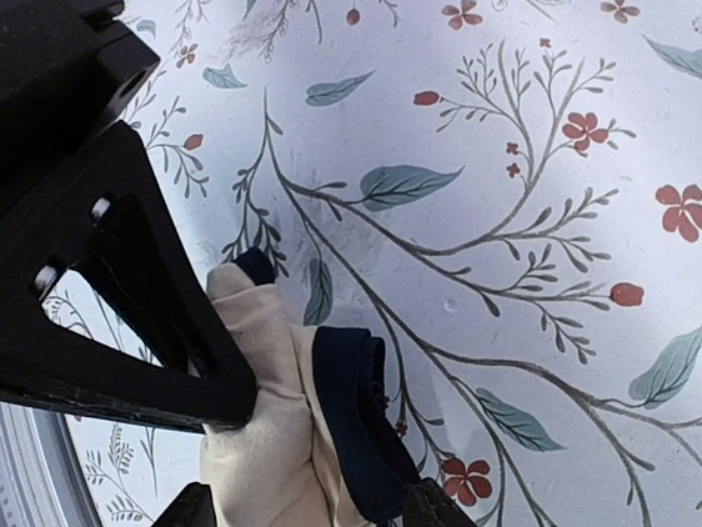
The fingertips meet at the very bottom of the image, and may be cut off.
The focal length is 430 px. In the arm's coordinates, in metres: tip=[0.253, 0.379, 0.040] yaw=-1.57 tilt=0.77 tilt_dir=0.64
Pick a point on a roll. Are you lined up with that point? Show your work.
Roll: pixel (265, 461)
Where the gripper would land if it went straight down: (338, 482)
Offset right in the image ≈ -0.014 m
Offset up in the image ≈ 0.007 m
Image right, in the arm's axes = (cos(yaw), sin(yaw)) = (cos(-1.57), sin(-1.57)) = (0.001, -1.000)
Image up, in the arm's axes = (-sin(yaw), cos(yaw)) = (1.000, 0.001)
Move = offset right * image right + offset up * image up = -0.014 * (0.001, -1.000) + 0.007 * (1.000, 0.001) = (0.007, 0.014) m
New position = tip + move = (0.253, 0.379) + (0.007, 0.014) = (0.260, 0.393) m
Distance to move = sqrt(0.007^2 + 0.014^2) = 0.016 m
Lined up (within 0.02 m)? 0.016 < 0.02, so yes
